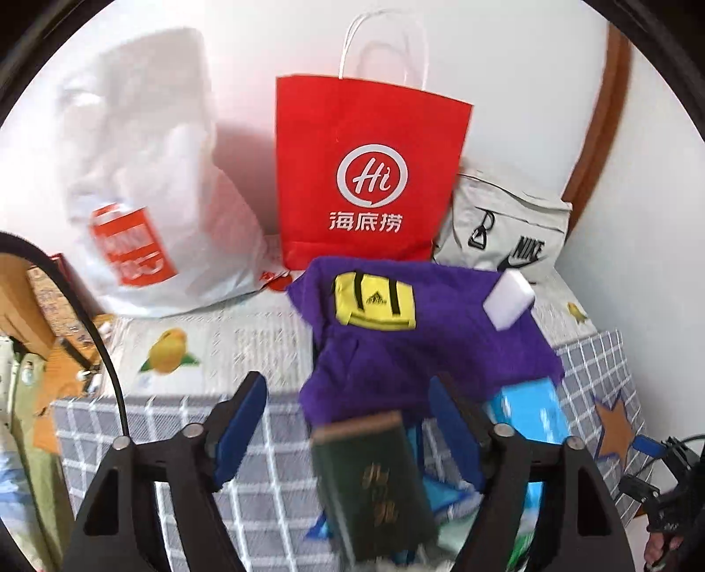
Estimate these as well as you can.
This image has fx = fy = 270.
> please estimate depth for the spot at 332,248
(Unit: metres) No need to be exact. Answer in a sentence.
Relative to the camera, the spot at 332,248 sits at a depth of 0.37 metres.
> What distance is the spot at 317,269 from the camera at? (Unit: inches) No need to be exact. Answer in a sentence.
The z-distance from the camera to the spot at 317,269 is 14 inches.
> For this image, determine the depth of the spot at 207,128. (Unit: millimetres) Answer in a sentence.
From the lens, the spot at 207,128 is about 180 millimetres away.
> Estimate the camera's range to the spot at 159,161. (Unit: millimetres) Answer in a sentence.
The camera sees the spot at 159,161 at a depth of 163 millimetres.
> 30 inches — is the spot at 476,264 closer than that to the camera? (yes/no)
Yes.
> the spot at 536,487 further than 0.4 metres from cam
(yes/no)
No.
